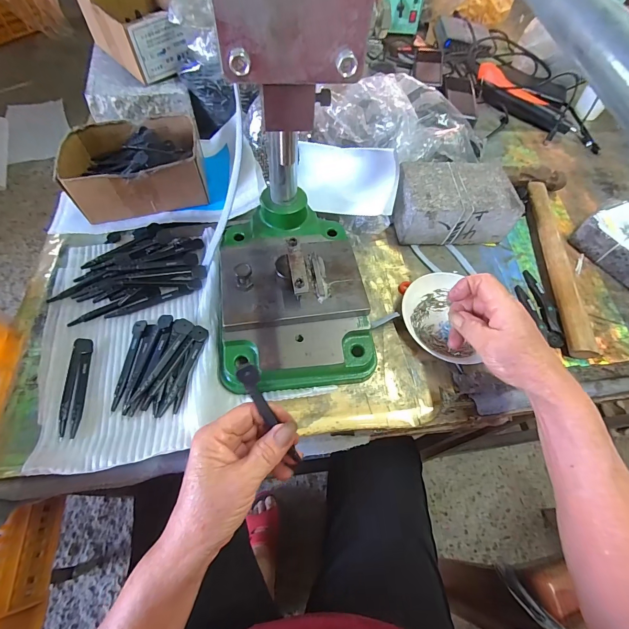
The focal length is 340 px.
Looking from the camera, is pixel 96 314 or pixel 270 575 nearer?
pixel 96 314

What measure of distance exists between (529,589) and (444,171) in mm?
536

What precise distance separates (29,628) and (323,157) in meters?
0.673

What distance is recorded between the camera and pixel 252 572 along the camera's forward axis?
424 mm

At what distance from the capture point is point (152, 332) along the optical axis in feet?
1.188

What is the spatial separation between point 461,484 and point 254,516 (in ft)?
1.590

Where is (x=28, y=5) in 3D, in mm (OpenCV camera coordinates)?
(-1236, -1335, 1455)

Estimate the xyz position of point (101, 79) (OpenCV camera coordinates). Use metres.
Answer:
(-0.294, -0.324, 0.464)

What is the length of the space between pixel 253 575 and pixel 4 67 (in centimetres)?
217.5

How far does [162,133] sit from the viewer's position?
0.467m

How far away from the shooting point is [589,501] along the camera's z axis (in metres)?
0.255

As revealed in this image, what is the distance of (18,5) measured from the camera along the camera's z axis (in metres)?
1.428

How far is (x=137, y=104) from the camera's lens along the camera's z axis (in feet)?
1.545

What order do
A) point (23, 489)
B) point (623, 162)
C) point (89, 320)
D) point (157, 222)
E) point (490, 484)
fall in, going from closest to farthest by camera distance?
point (23, 489) → point (89, 320) → point (157, 222) → point (623, 162) → point (490, 484)

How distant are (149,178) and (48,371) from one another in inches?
9.33

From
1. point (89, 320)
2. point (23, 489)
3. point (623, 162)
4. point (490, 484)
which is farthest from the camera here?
point (490, 484)

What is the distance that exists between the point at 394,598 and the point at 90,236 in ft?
1.810

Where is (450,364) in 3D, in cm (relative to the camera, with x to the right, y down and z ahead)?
(15.1, 5.6, 37.3)

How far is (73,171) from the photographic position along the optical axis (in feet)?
1.377

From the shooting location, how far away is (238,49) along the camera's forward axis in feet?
0.549

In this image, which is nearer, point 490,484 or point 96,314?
point 96,314

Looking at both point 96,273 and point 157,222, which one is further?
point 157,222

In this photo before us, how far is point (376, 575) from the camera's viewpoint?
1.207ft
